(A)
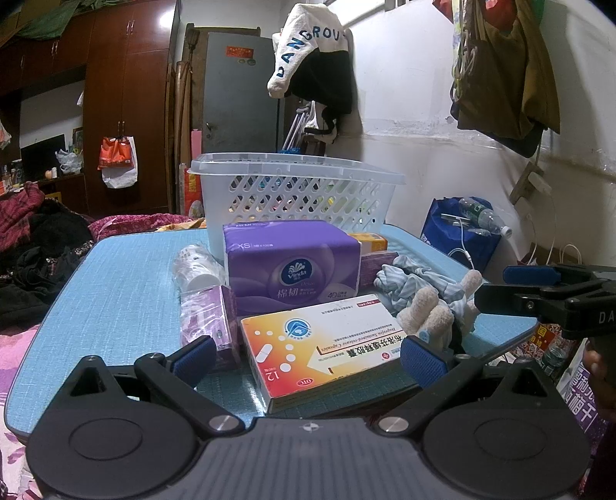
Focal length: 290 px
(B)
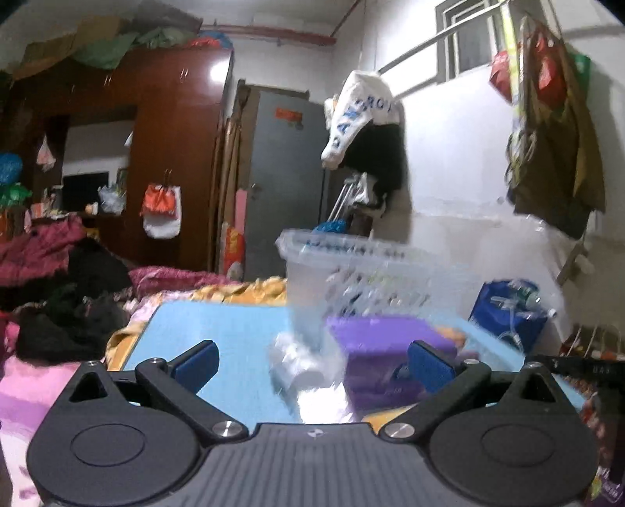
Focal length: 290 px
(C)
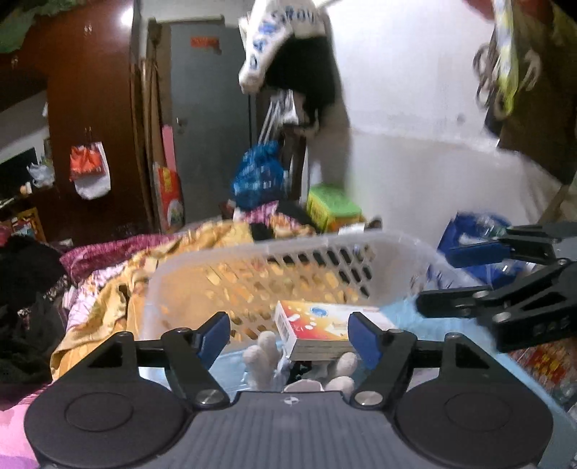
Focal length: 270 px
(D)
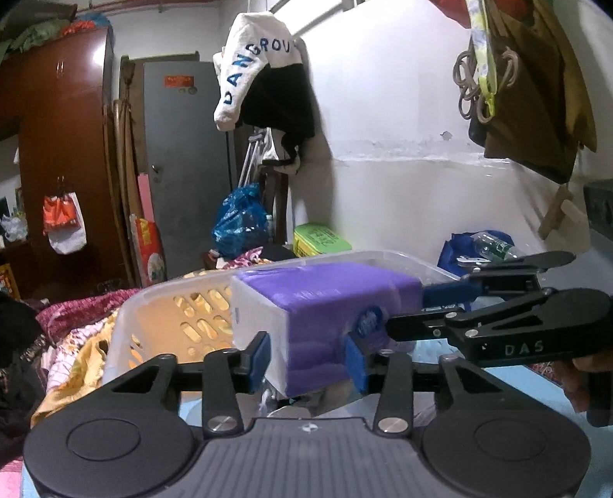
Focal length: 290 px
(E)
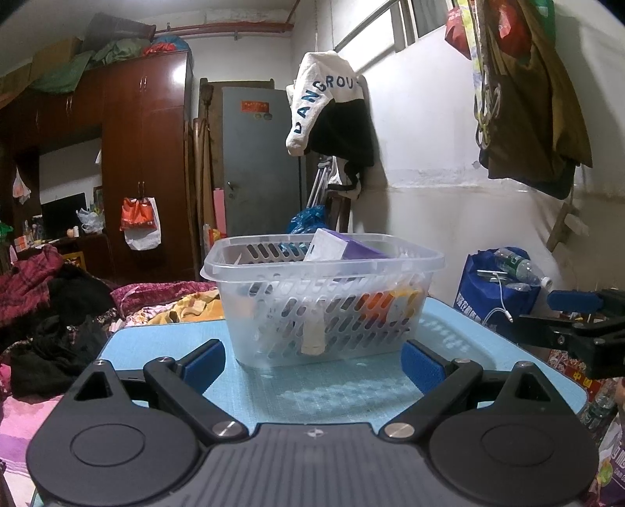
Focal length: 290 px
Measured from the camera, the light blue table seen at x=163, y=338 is 378mm away.
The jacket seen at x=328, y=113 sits 1233mm from the camera.
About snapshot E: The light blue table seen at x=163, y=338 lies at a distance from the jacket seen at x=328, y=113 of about 1255mm.
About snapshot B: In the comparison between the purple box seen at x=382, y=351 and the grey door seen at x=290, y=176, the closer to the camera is the purple box.
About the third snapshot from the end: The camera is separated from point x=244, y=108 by 2256mm.
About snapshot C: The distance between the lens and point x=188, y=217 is 2441mm.
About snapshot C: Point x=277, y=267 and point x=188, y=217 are 2398mm apart.
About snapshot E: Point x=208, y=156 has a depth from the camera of 2465mm.
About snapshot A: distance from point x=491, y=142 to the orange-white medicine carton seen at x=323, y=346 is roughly 855mm
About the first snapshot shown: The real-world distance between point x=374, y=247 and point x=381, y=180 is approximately 89mm.
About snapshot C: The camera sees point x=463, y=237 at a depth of 614mm.
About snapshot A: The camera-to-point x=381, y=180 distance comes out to 347mm.
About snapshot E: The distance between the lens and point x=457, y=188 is 911mm.
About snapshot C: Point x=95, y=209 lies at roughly 1769mm from the camera.
